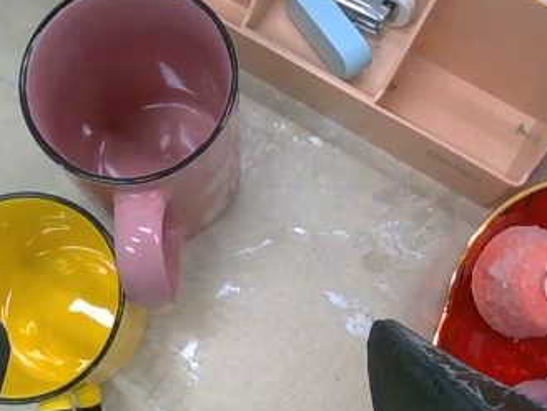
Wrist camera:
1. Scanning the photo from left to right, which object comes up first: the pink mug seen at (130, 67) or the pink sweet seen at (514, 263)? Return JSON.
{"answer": "the pink mug"}
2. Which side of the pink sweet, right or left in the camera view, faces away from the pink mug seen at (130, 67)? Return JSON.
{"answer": "right"}
